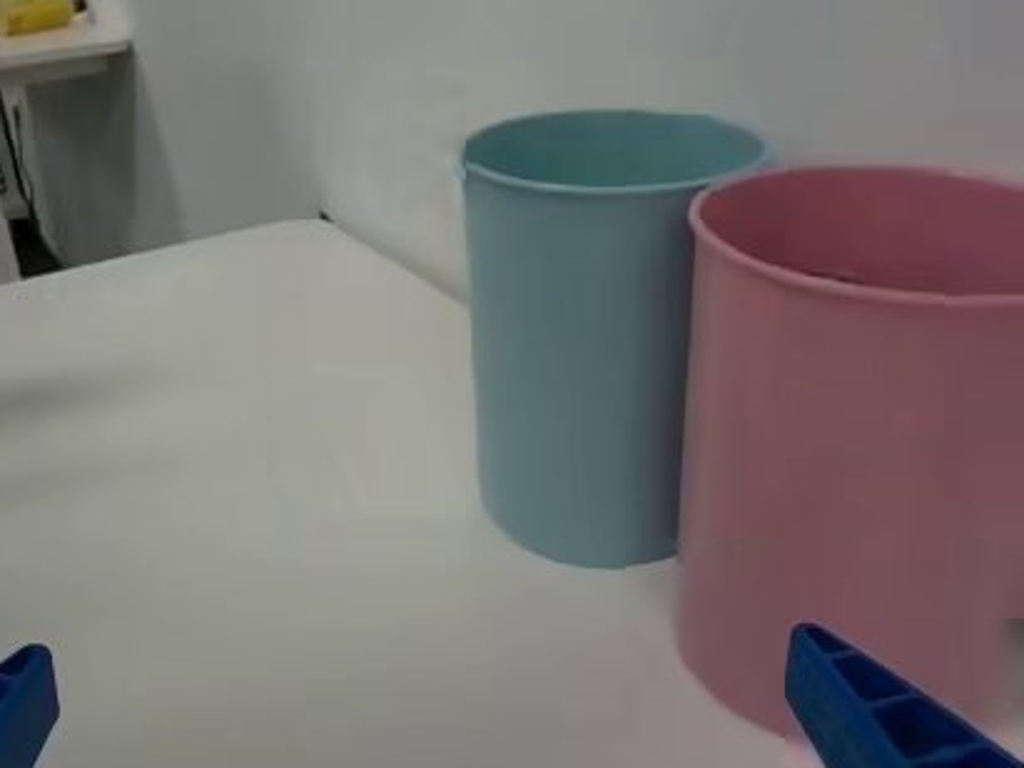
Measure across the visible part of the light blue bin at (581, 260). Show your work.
Real size: about 26.1 cm
Opposite edges: (523, 544), (624, 112)
Size in pixels = sqrt((624 - 523)^2 + (544 - 112)^2) = 444 px
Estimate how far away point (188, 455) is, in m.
0.686
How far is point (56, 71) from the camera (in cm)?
171.8
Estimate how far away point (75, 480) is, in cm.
66.3
